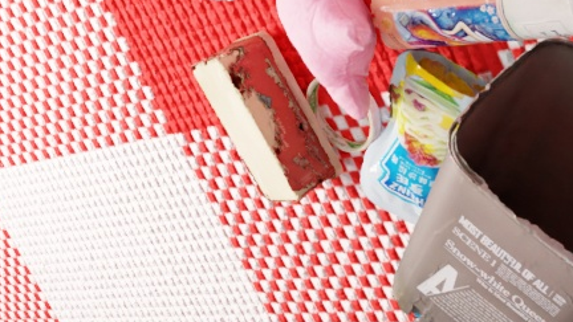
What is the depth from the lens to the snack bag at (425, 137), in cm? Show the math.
Edges: (449, 59), (374, 204)
Actual size parallel to the image plane ~ 15.1 cm
Apparent size = sqrt((449 - 374)**2 + (204 - 59)**2) = 163 px
Focal length ~ 1220 px
Distance = focal length * actual size / apparent size = 1220 * 15.1 / 163 = 113.0 cm
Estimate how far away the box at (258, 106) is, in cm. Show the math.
Edges: (227, 46), (311, 189)
Actual size parallel to the image plane ~ 16.7 cm
Apparent size = sqrt((311 - 227)**2 + (189 - 46)**2) = 166 px
Distance = focal length * actual size / apparent size = 1220 * 16.7 / 166 = 122.7 cm
